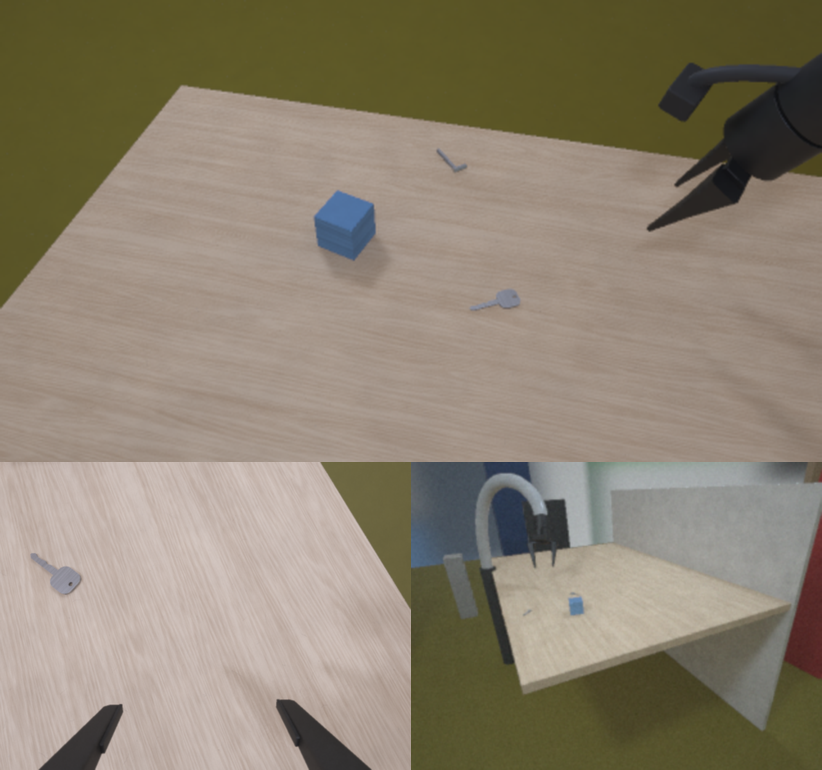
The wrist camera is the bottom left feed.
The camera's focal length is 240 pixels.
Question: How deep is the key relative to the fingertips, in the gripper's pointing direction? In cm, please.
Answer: 13.3 cm

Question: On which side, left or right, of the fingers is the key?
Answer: Left

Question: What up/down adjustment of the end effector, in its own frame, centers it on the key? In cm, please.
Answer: 4.4 cm up

